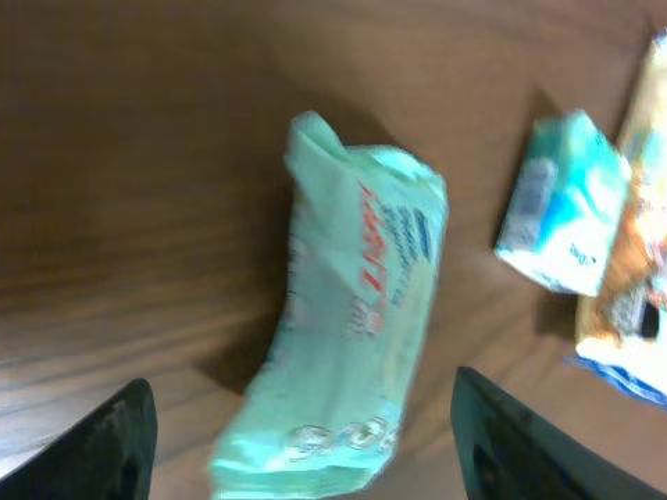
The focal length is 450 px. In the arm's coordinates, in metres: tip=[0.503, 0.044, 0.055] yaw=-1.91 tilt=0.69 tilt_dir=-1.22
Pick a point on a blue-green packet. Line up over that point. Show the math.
Blue-green packet: at (571, 186)
Where the gripper would land: (193, 354)
Error right in the image ≈ 0.166 m
Error up in the image ≈ 0.063 m
Image right, in the arm's axes = (cos(yaw), sin(yaw)) = (cos(-1.91), sin(-1.91)) = (-0.333, -0.943)
Image up, in the arm's axes = (-sin(yaw), cos(yaw)) = (0.943, -0.333)
Move = error right × image right + error up × image up = 0.166 × (-0.333, -0.943) + 0.063 × (0.943, -0.333) = (0.004, -0.178) m
Goal = tip + move = (0.503, 0.044) + (0.004, -0.178) = (0.507, -0.134) m
Length of the move = √(0.004² + (-0.178)²) = 0.178 m
Lined up to begin with (within 0.02 m)? 0.178 ≥ 0.02, so no
